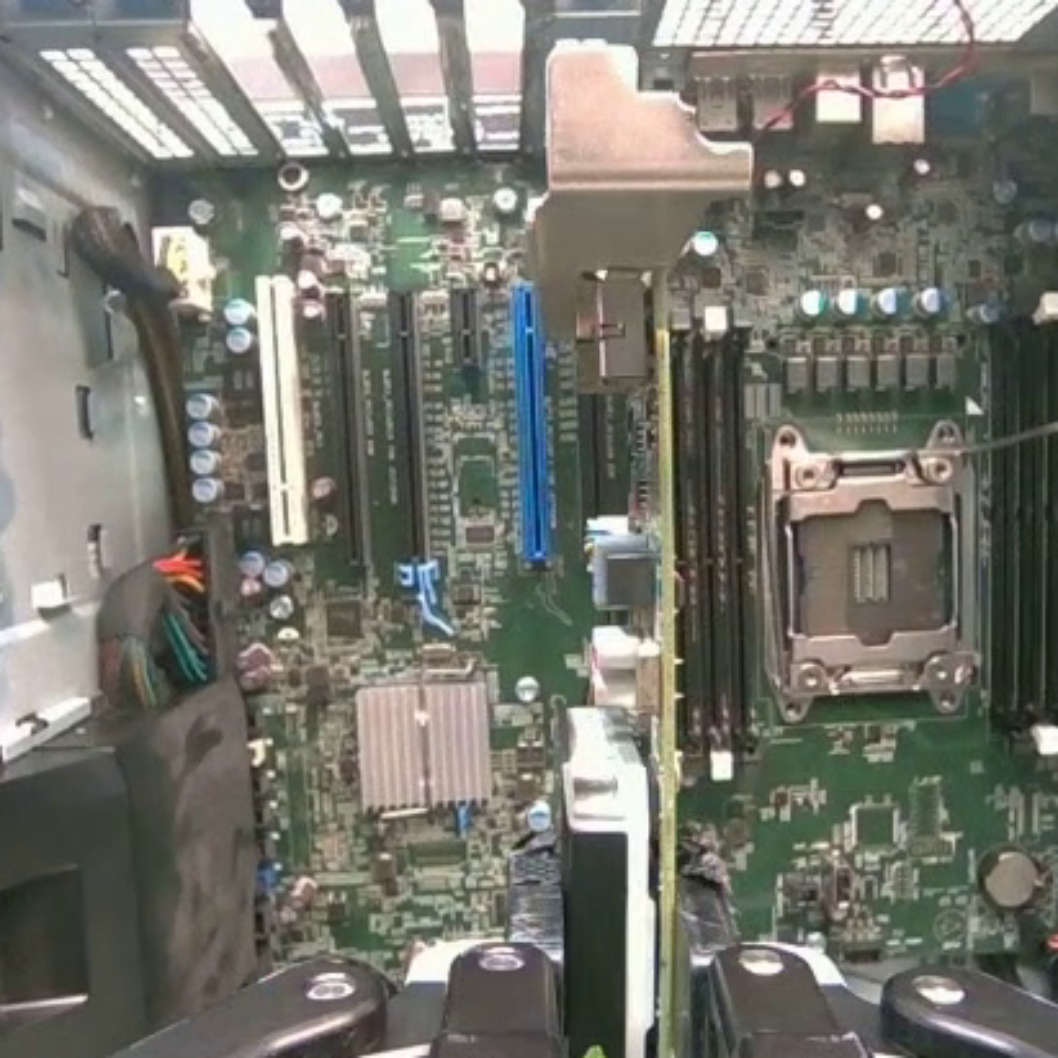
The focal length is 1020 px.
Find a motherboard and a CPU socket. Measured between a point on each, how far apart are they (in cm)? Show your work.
Motherboard: pixel (894, 619), depth ≈ 35.3 cm
CPU socket: pixel (866, 549), depth ≈ 35.1 cm
Difference in the image plane ≈ 2.6 cm
Depth difference = 35.3 - 35.1 = 0.2 cm
Straight-line distance = √(difference in the image plane² + depth difference²) = √(2.6² + 0.2²) = 2.6 cm
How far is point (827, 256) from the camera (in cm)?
34.3
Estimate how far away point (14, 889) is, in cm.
21.1
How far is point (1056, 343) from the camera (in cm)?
34.5
